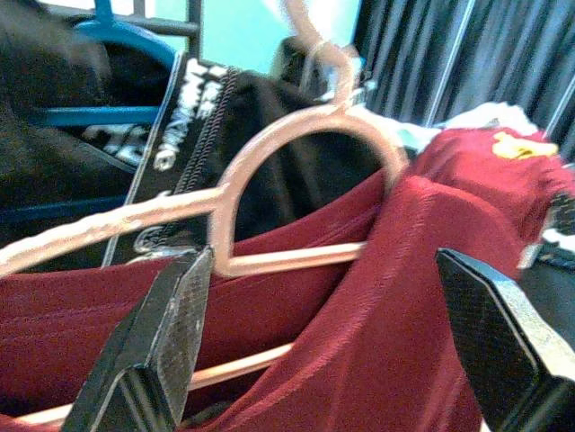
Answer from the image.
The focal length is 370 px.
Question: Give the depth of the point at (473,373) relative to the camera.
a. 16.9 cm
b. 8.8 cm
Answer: b.

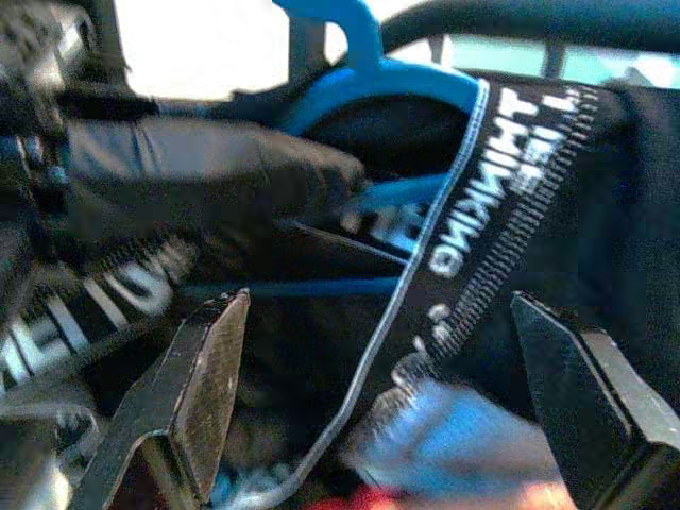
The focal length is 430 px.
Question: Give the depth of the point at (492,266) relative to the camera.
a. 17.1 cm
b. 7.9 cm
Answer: a.

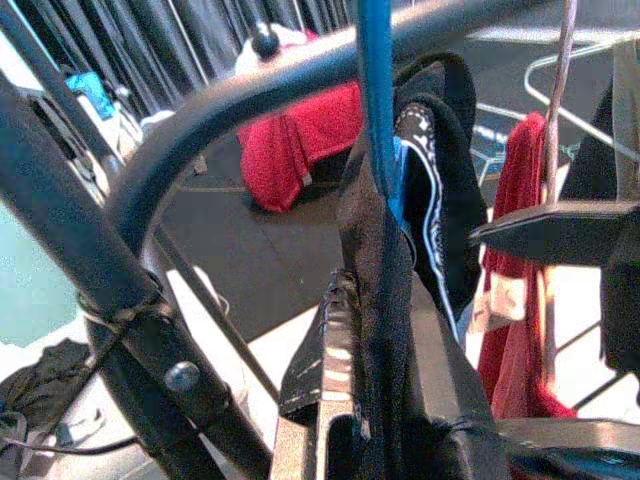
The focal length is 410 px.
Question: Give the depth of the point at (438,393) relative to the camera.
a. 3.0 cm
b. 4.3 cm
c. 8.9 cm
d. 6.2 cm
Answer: d.

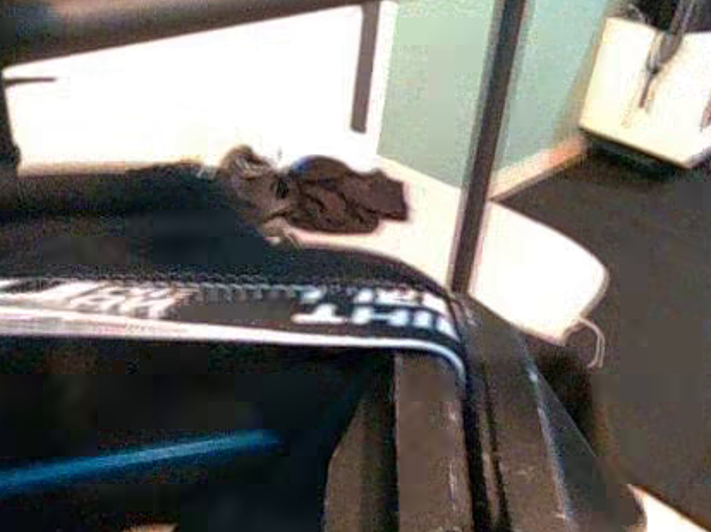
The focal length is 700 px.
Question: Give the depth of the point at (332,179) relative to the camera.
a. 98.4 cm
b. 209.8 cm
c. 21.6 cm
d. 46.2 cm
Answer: a.

